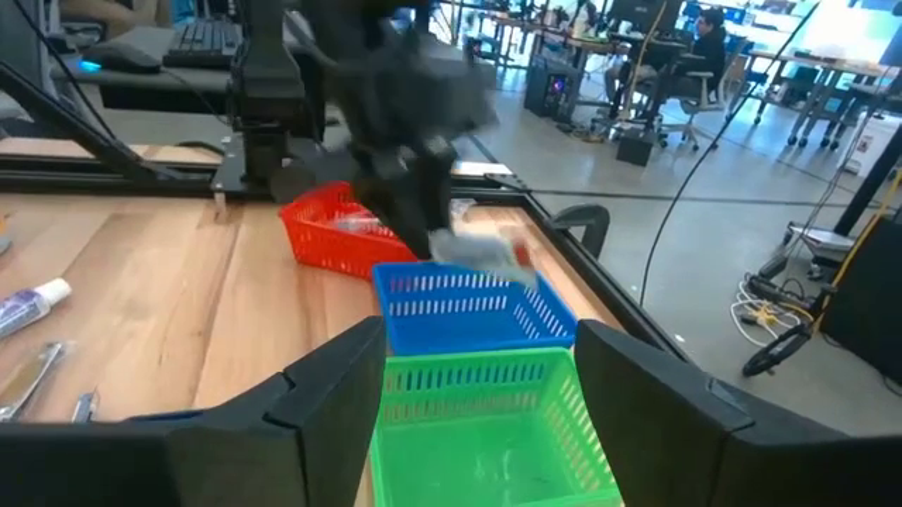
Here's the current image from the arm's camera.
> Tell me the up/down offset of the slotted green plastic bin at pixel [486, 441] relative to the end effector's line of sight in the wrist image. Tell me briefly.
Target offset 17.8 centimetres down.
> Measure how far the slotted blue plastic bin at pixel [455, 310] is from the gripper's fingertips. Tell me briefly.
I estimate 33.2 centimetres.
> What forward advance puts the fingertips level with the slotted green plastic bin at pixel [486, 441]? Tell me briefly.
It's 15.8 centimetres.
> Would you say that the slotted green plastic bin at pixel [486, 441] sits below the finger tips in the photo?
Yes.
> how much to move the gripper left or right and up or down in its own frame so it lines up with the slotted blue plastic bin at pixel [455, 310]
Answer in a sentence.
It's 0.3 centimetres left and 14.8 centimetres down in the gripper's frame.
